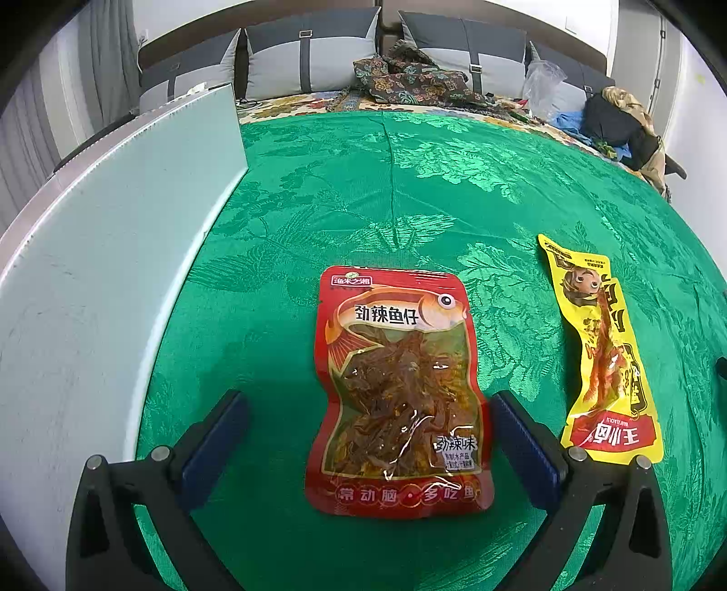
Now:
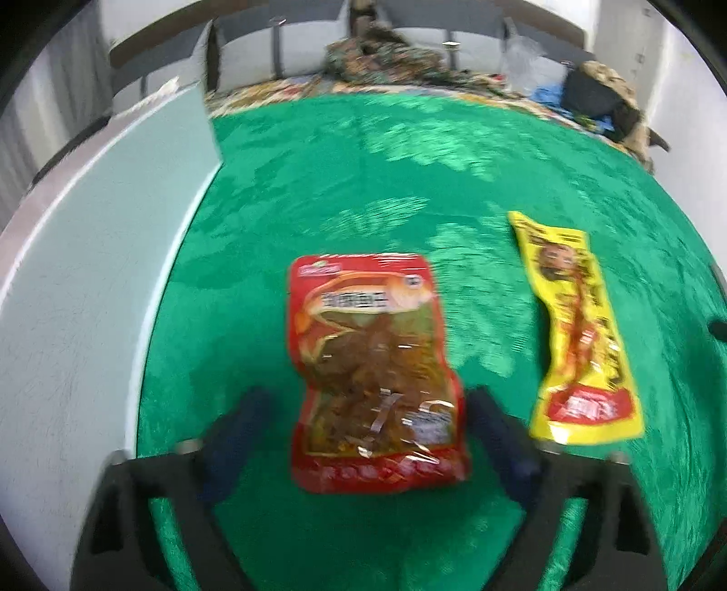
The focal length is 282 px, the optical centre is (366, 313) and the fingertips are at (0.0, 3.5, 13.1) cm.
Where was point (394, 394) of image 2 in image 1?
[422, 416]
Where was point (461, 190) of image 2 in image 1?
[489, 211]
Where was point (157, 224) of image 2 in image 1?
[179, 220]
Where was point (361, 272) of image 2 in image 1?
[393, 286]
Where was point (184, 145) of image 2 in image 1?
[211, 144]
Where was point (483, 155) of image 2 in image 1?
[509, 178]
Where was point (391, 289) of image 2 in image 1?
[423, 307]
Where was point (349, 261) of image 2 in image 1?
[381, 275]
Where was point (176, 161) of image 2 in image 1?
[203, 159]
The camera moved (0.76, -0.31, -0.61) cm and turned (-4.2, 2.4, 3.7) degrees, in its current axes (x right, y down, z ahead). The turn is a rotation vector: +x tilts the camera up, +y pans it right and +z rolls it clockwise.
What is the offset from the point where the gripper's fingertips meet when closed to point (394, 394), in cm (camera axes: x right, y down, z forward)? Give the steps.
Same point in image 1: (422, 416)
Lens distortion: too large to triangulate
Depth ≈ 10.7 cm
Right of the camera = (x - centre x) × depth / focal length = (394 - 366) × 10.7 / 282 = 1.1 cm
Down from the camera = (y - centre y) × depth / focal length = (394 - 313) × 10.7 / 282 = 3.1 cm
Offset = (right, down, depth) - fingertips = (1.1, 3.1, 10.7) - (0.0, 3.5, 13.1) = (1.1, -0.4, -2.4) cm
Would the fingertips close on that exact spot? yes
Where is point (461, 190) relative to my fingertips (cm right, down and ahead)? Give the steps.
Same point in image 1: (489, 211)
Lens distortion: too large to triangulate
Depth ≈ 20.1 cm
Right of the camera ≈ 7.7 cm
Down from the camera ≈ -9.8 cm
Offset = (right, down, depth) - fingertips = (7.7, -9.8, 20.1) - (0.0, 3.5, 13.1) = (7.7, -13.3, 7.0) cm
Would the fingertips close on that exact spot? no
